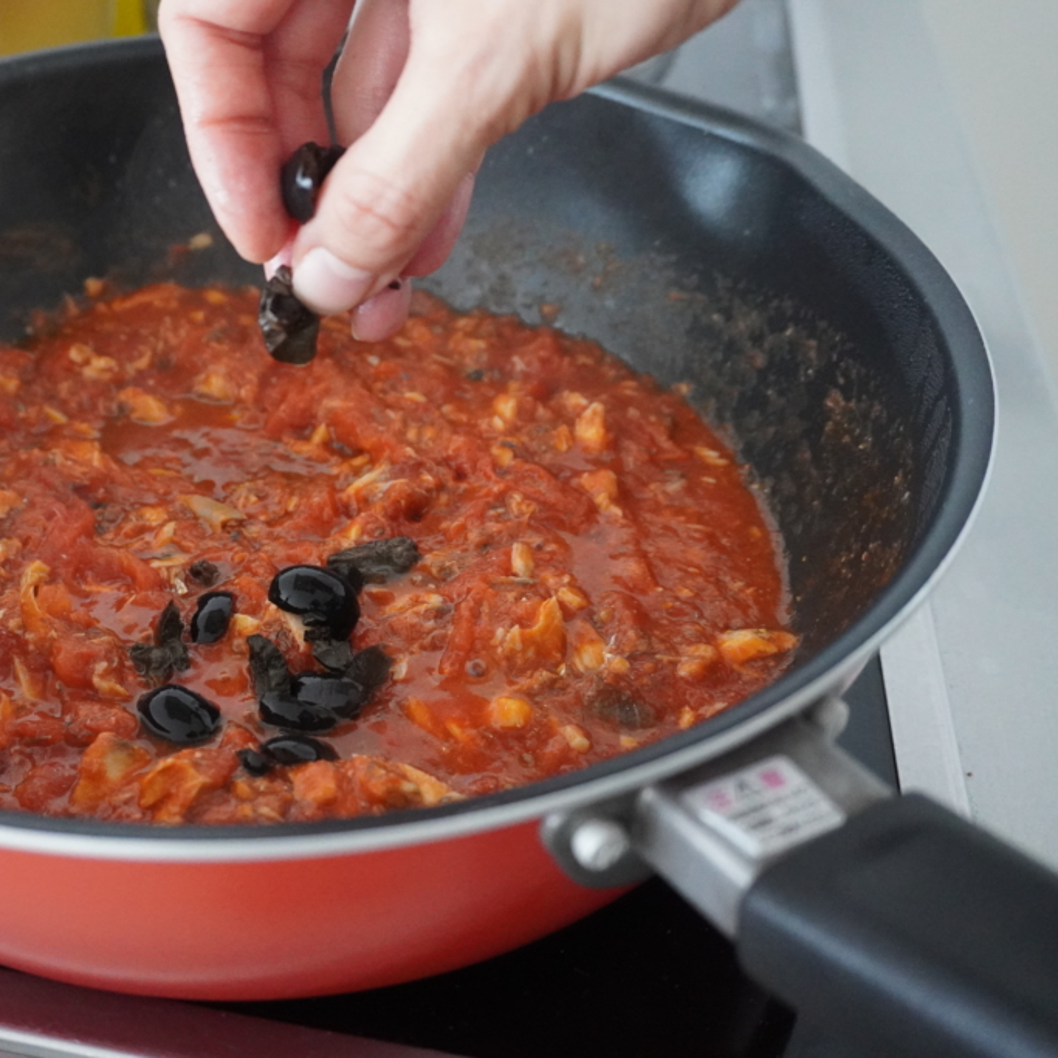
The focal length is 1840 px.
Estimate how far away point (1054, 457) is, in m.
0.44
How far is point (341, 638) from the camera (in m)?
0.37
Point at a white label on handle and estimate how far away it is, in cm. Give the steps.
Position in the image: (766, 806)
Edges: (683, 800), (845, 814)
Size in pixels = √((845 − 683)² + (814 − 800)²) = 163 px
Actual size ≈ 2.3 cm
Distance from the camera = focal length × actual size ÷ size in pixels = 1840 × 2.3 ÷ 163 = 26.0 cm
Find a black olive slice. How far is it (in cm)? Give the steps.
Position in the image: (287, 321)
Edges: (276, 270), (298, 361)
Size in pixels = √((298 − 276)² + (361 − 270)²) = 94 px
Actual size ≈ 1.9 cm
Distance from the camera = focal length × actual size ÷ size in pixels = 1840 × 1.9 ÷ 94 = 37.2 cm
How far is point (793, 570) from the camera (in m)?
0.41
